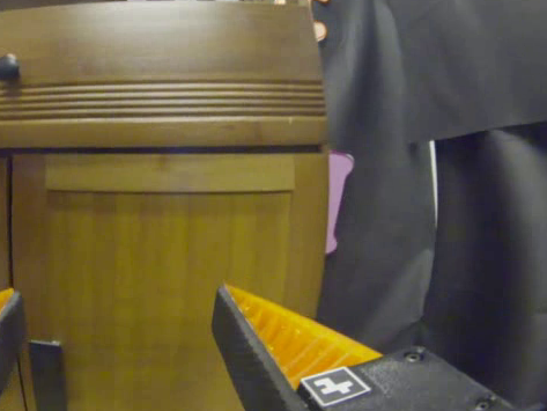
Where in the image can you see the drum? drum not visible
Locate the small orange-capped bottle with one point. no small orange-capped bottle in this image
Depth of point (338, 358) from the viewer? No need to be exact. ~11 cm
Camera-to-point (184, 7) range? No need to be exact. ~30 cm
